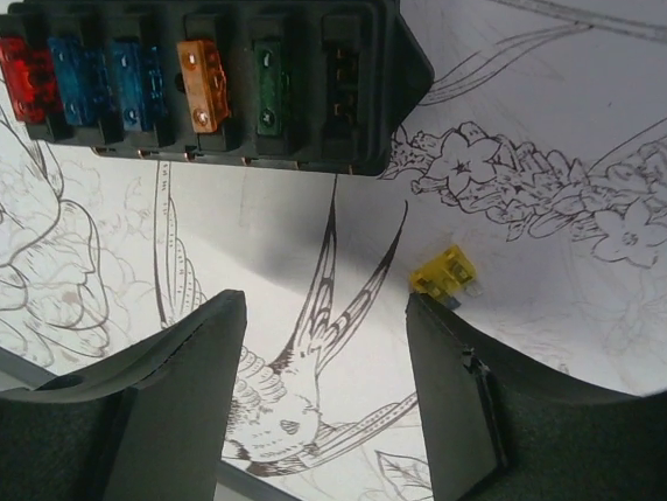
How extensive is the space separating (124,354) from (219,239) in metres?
0.07

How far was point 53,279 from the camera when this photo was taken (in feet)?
0.61

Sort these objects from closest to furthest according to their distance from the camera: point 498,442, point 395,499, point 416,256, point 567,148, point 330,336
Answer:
point 498,442, point 567,148, point 416,256, point 330,336, point 395,499

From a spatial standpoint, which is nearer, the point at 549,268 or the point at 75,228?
the point at 549,268

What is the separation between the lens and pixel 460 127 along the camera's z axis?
0.412 ft

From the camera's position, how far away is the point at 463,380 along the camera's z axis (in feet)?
0.29

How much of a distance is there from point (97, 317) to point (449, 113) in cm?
16.0

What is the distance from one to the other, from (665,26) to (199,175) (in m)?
0.13

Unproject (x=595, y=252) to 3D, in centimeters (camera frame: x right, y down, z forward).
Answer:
(7.7, 0.1, 13.4)

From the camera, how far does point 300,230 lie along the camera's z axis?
0.15 metres

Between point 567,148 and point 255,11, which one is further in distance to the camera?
point 567,148

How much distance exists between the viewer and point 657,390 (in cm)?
15.0

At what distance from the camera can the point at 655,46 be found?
0.11 meters

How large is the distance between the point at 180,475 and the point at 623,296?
13.1 cm

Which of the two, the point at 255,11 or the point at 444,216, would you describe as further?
the point at 444,216

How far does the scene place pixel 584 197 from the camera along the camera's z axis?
0.13m

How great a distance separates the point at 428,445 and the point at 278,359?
7.5cm

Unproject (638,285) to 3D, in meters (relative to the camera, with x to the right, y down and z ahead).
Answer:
(0.091, 0.010, 0.135)

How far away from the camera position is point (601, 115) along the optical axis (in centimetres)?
11.7

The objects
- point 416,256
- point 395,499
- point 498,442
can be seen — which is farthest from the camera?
point 395,499

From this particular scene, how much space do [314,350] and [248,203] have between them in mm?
61

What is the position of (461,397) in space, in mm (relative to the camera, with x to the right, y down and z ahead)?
(25, 29, 91)

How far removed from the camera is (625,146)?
11.9cm
